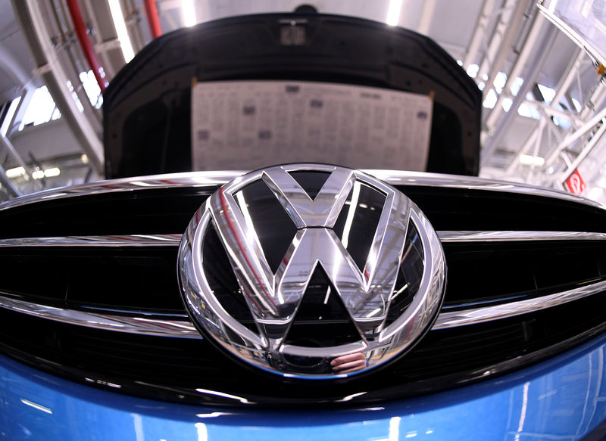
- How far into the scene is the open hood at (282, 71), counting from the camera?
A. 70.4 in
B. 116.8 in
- A.
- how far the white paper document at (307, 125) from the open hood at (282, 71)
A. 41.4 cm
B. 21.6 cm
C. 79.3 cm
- B.
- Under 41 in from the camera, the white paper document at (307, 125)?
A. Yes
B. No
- B.
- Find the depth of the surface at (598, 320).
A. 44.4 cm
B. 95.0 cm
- B.
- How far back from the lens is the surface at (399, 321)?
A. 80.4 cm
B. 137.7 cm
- A.
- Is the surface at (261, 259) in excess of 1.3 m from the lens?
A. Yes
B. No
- B.
